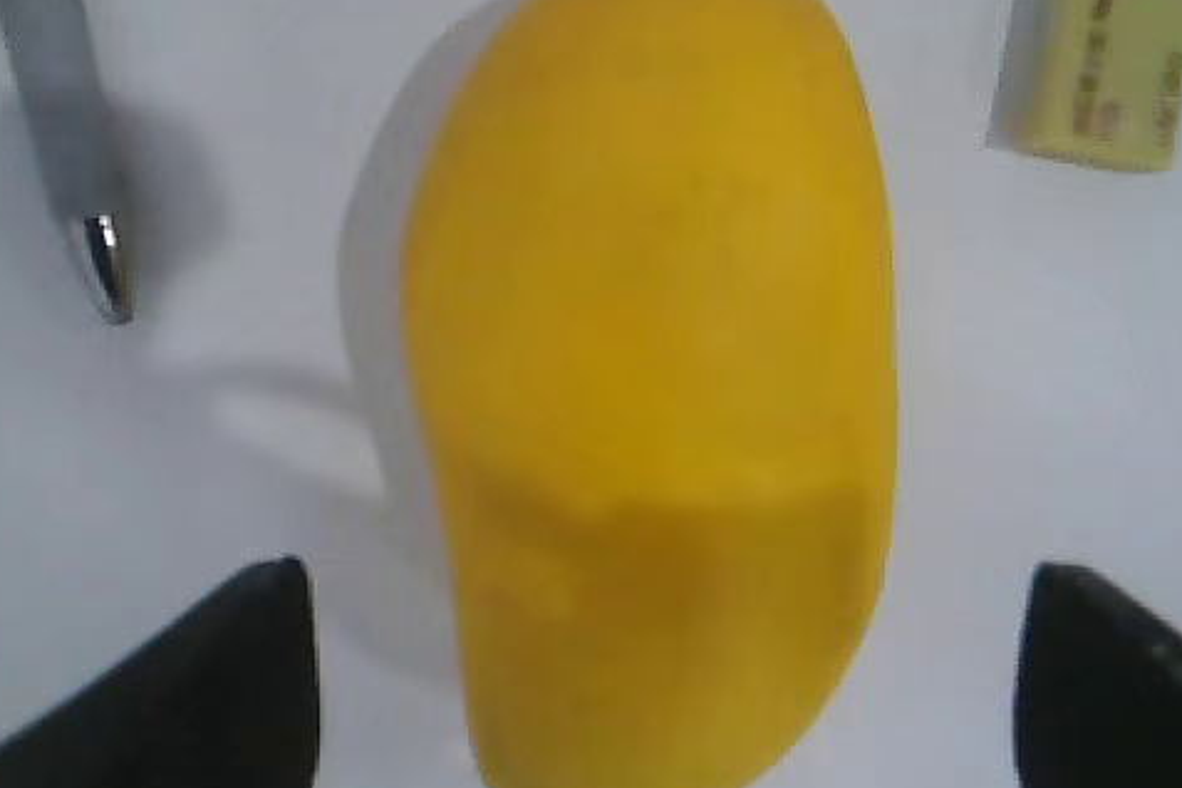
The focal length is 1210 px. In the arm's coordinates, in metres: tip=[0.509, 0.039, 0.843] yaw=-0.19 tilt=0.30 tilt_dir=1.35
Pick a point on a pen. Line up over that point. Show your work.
Pen: at (48, 45)
Spot straight below the gripper: (659, 610)
Gap right in the image ≈ -0.088 m
Gap up in the image ≈ 0.071 m
Image right, in the arm's axes = (cos(yaw), sin(yaw)) = (cos(-0.19), sin(-0.19)) = (0.982, -0.189)
Image up, in the arm's axes = (-sin(yaw), cos(yaw)) = (0.189, 0.982)
Move = gap right × image right + gap up × image up = -0.088 × (0.982, -0.189) + 0.071 × (0.189, 0.982) = (-0.073, 0.086) m
Target = tip + move = (0.509, 0.039) + (-0.073, 0.086) = (0.436, 0.125) m
Distance to move = √((-0.073)² + 0.086²) = 0.113 m
Lined up before moving (within 0.02 m)? 0.113 ≥ 0.02, so no
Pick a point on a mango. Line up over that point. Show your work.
Mango: at (650, 367)
Spot straight below the gripper: (659, 610)
Gap right in the image ≈ -0.001 m
Gap up in the image ≈ 0.028 m
Image right, in the arm's axes = (cos(yaw), sin(yaw)) = (cos(-0.19), sin(-0.19)) = (0.982, -0.189)
Image up, in the arm's axes = (-sin(yaw), cos(yaw)) = (0.189, 0.982)
Move = gap right × image right + gap up × image up = -0.001 × (0.982, -0.189) + 0.028 × (0.189, 0.982) = (0.004, 0.028) m
Target = tip + move = (0.509, 0.039) + (0.004, 0.028) = (0.513, 0.067) m
Distance to move = √(0.004² + 0.028²) = 0.028 m
Lined up before moving (within 0.02 m)? 0.028 ≥ 0.02, so no
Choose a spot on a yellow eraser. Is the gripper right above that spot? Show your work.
Yellow eraser: at (1106, 53)
Spot straight below the gripper: (659, 610)
Gap right in the image ≈ 0.068 m
Gap up in the image ≈ 0.072 m
Image right, in the arm's axes = (cos(yaw), sin(yaw)) = (cos(-0.19), sin(-0.19)) = (0.982, -0.189)
Image up, in the arm's axes = (-sin(yaw), cos(yaw)) = (0.189, 0.982)
Move = gap right × image right + gap up × image up = 0.068 × (0.982, -0.189) + 0.072 × (0.189, 0.982) = (0.080, 0.058) m
Target = tip + move = (0.509, 0.039) + (0.080, 0.058) = (0.589, 0.097) m
Distance to move = √(0.080² + 0.058²) = 0.099 m
Lined up (within 0.02 m)? 0.099 ≥ 0.02, so no
